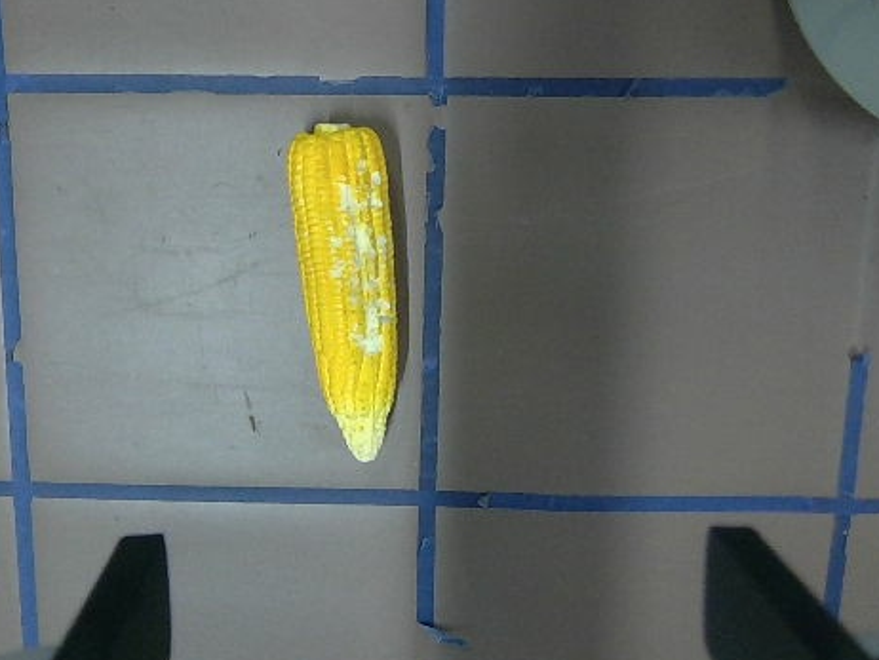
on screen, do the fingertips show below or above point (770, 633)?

above

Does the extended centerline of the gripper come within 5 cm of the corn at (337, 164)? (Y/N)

N

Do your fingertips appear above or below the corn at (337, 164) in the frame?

below

